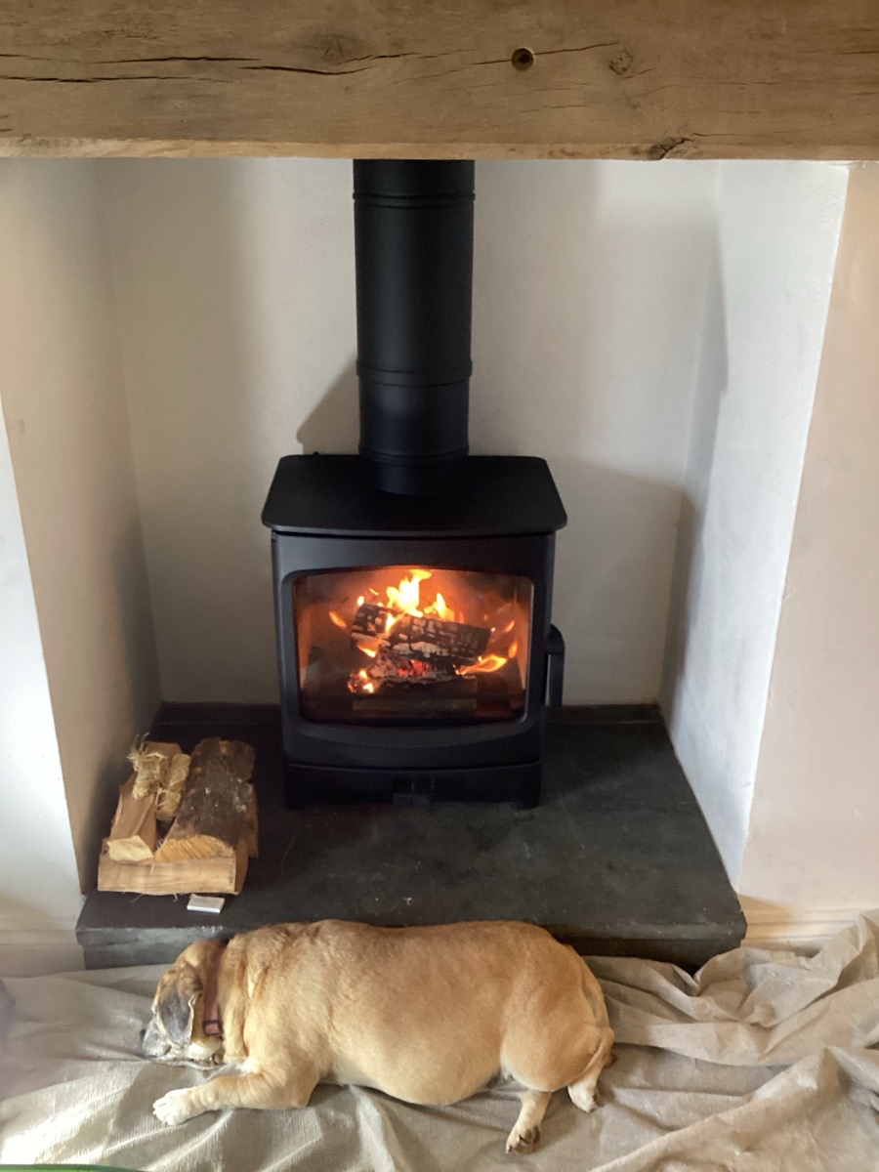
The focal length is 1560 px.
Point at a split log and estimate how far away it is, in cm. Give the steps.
Pixel: (175, 874)
Edges: (98, 878), (246, 872)
Span in pixels = √((246 − 98)² + (878 − 872)²) = 148 px
Real span ≈ 21.3 cm
Distance from the camera = focal length × real span ÷ span in pixels = 1560 × 21.3 ÷ 148 = 224.5 cm
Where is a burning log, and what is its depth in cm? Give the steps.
Pixel: (418, 639)
Edges: (352, 626), (482, 650)
Span in pixels = √((482 − 352)² + (650 − 626)²) = 132 px
Real span ≈ 20.2 cm
Distance from the camera = focal length × real span ÷ span in pixels = 1560 × 20.2 ÷ 132 = 238.7 cm
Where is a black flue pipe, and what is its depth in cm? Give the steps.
Pixel: (412, 318)
Edges: (412, 159), (415, 492)
Span in pixels = √((415 − 412)² + (492 − 159)²) = 333 px
Real span ≈ 46.9 cm
Distance from the camera = focal length × real span ÷ span in pixels = 1560 × 46.9 ÷ 333 = 219.7 cm
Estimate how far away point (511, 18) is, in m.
1.740
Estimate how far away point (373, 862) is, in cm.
231.3
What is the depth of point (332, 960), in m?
2.087
